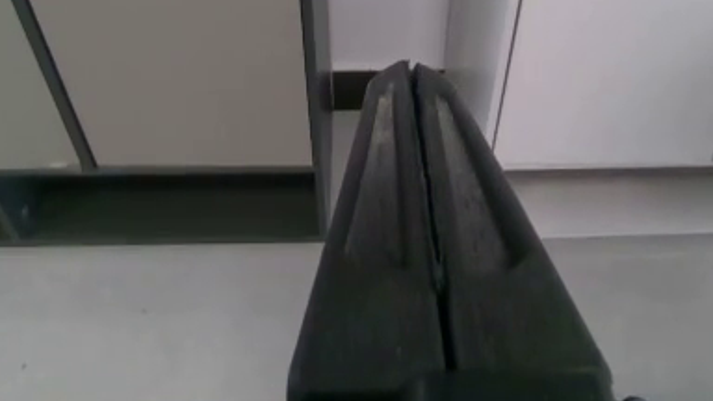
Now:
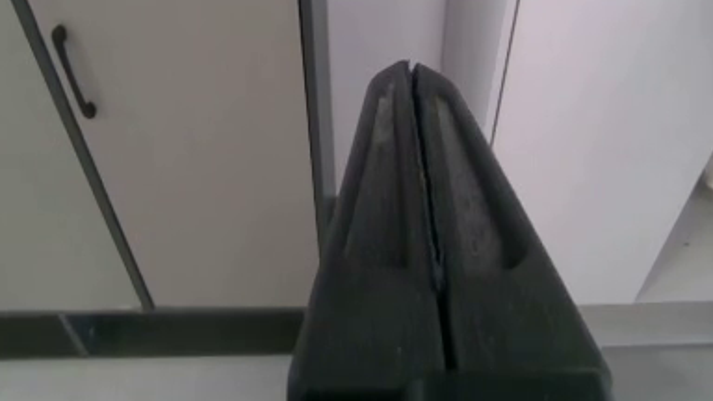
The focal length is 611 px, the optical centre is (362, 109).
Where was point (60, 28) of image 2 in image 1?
out of view
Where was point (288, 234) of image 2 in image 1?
[266, 46]
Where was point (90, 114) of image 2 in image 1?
out of view
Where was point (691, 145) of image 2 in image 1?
out of view
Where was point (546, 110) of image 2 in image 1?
out of view
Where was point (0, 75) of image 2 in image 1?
out of view
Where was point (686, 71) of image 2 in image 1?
out of view
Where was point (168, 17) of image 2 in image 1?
out of view
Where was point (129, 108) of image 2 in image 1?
out of view
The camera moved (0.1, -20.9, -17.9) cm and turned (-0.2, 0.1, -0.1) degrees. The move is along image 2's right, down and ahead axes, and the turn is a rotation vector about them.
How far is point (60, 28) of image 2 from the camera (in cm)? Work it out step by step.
Match in image 1: out of view, so can't triangulate
Depth ≈ 52.6 cm
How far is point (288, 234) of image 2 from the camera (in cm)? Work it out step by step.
Match in image 1: (266, 46)
Lens distortion: small
With the camera's turn undone = (266, 46) rotated by (0.2, -0.1, 0.1) degrees = (265, 44)
Parallax in y = 44 - 234 = -190 px
Pixels from centre = 44 - 109 = -65 px
Depth = (focal length · move down - pixels from centre · move ahead) / parallax = (611 · (-20.9) - (-65) · (-17.9)) / (-190) = (-12769.9 - 1163.5) / (-190) = -13933.4 / (-190) = 73.3 cm
